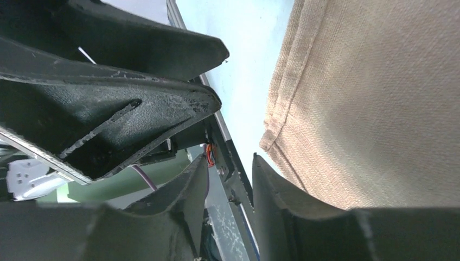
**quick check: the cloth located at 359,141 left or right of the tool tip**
Hmm, right.

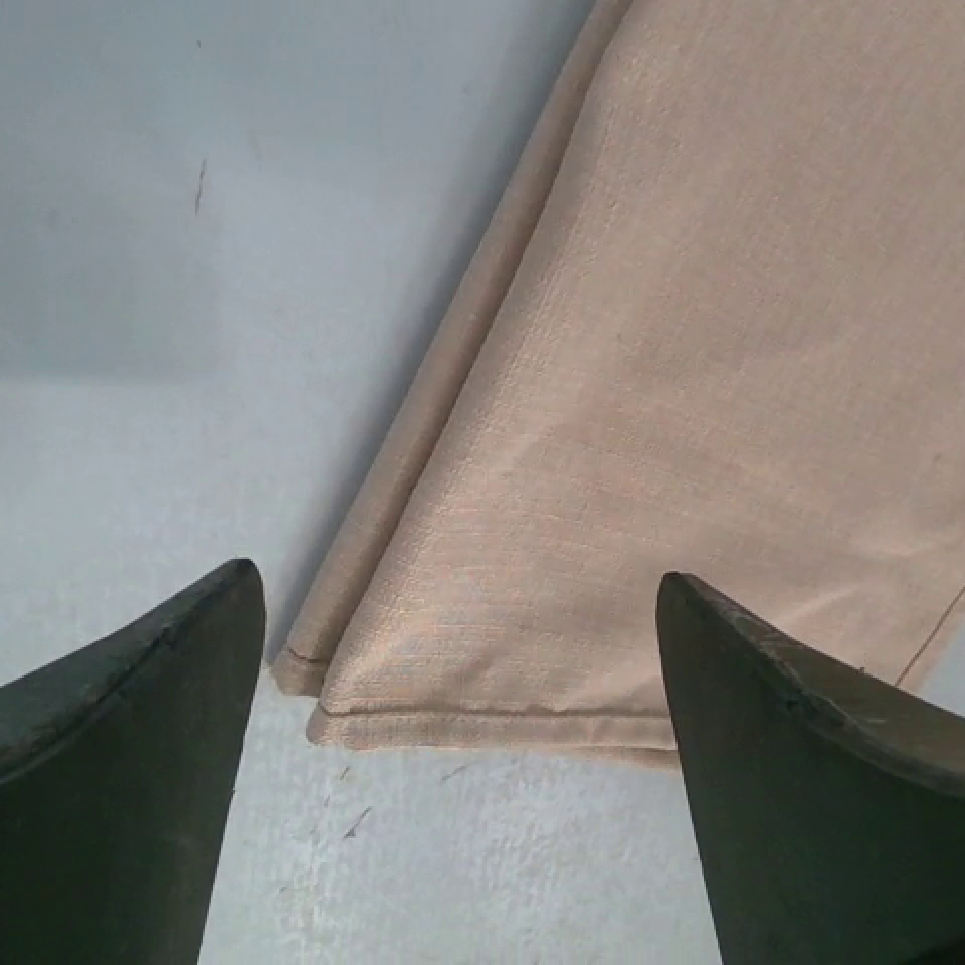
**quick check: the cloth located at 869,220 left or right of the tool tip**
Hmm, right.

